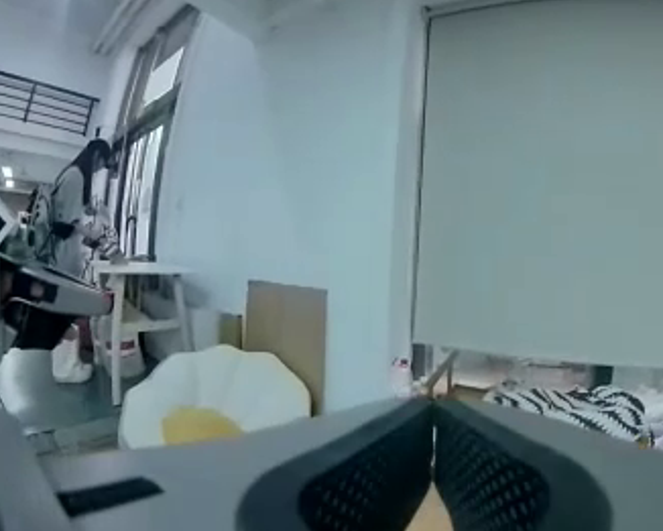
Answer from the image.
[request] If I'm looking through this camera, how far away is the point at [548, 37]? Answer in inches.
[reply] Around 38.8 in.
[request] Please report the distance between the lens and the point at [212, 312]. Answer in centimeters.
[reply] Around 211.3 cm.
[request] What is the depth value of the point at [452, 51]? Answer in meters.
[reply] Around 1.309 m.
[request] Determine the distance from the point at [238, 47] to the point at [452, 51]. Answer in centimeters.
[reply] Around 176.8 cm.
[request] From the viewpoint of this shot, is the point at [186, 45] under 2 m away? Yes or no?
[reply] No.
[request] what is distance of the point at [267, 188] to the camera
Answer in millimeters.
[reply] Around 1870 mm.
